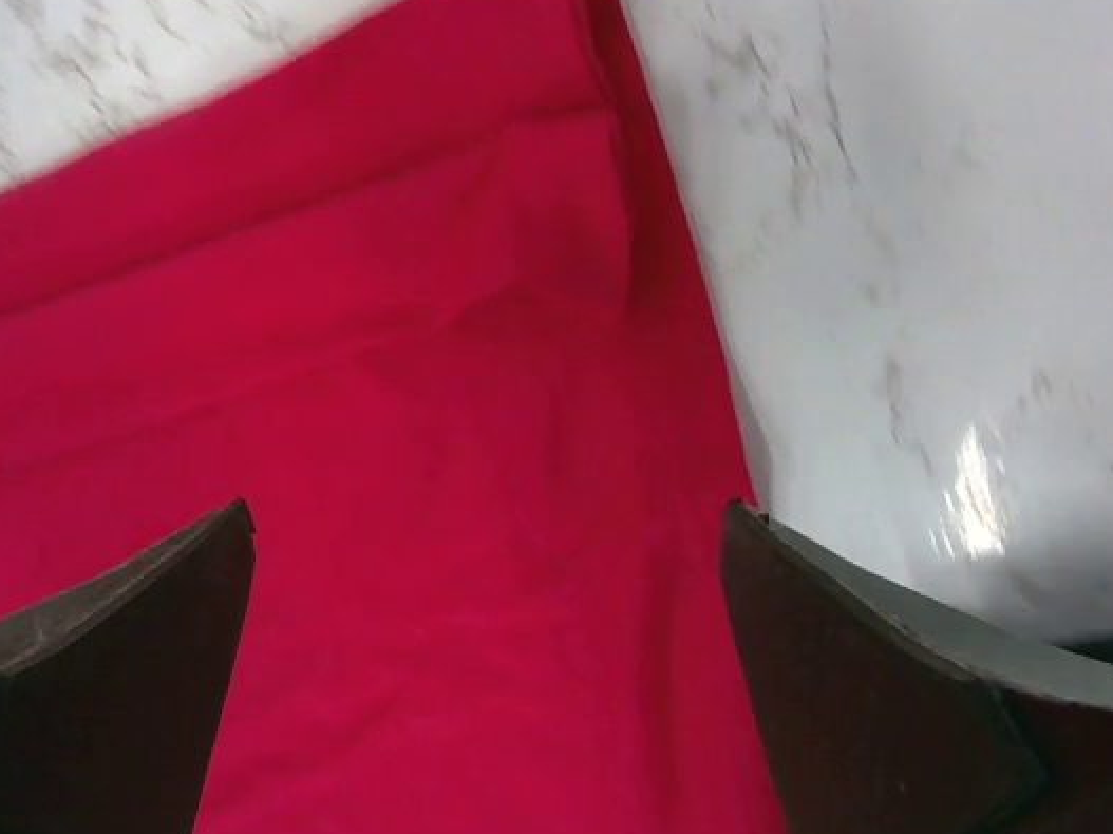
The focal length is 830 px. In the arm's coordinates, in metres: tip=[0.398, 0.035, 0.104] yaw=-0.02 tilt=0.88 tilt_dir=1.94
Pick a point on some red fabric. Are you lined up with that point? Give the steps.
Red fabric: at (379, 294)
Going straight down, the gripper lands at: (616, 466)
Gap right in the picture ≈ -0.071 m
Gap up in the picture ≈ 0.049 m
Picture right, in the arm's axes = (cos(yaw), sin(yaw)) = (cos(-0.02), sin(-0.02)) = (1.000, -0.020)
Picture up, in the arm's axes = (-sin(yaw), cos(yaw)) = (0.020, 1.000)
Move = gap right · picture right + gap up · picture up = -0.071 · (1.000, -0.020) + 0.049 · (0.020, 1.000) = (-0.070, 0.050) m
New position = tip + move = (0.398, 0.035) + (-0.070, 0.050) = (0.328, 0.085) m
Distance to move = √((-0.070)² + 0.050²) = 0.086 m
Lined up (within 0.02 m)? 0.086 ≥ 0.02, so no
